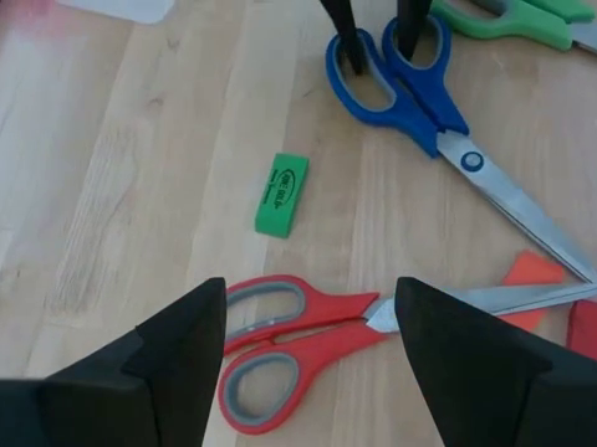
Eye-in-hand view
Q: Depth order question: does the spot at pixel (19, 229) come after the spot at pixel (228, 312) going away from the camera? Yes or no?
A: yes
Q: The spot at pixel (481, 306) to the spot at pixel (465, 333), how far? (Unit: m)
A: My estimate is 0.13 m.
Q: The spot at pixel (481, 306) vs the spot at pixel (465, 333): is the first one farther from the camera? Yes or no?
A: yes
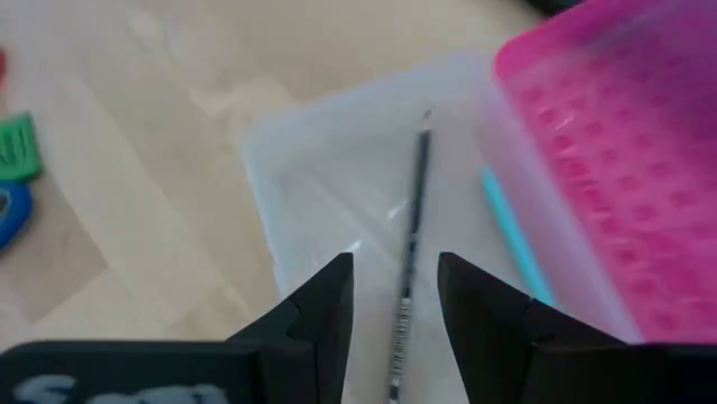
Q: Depth order question: does the spot at pixel (606, 136) come after the spot at pixel (155, 40) going away from the camera? Yes or no?
A: no
Q: The spot at pixel (324, 341) to the spot at pixel (606, 136), how far? (Unit: m)
A: My estimate is 0.19 m.
Q: The spot at pixel (324, 341) vs the spot at pixel (491, 145): is the first one farther from the camera? Yes or no?
A: no
